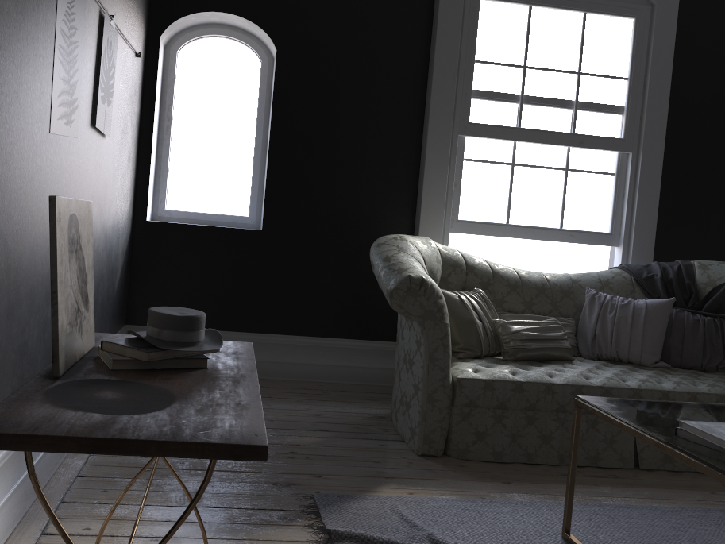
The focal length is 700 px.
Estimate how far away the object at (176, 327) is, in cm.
203.3
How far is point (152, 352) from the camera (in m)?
1.999
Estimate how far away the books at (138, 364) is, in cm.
199.8
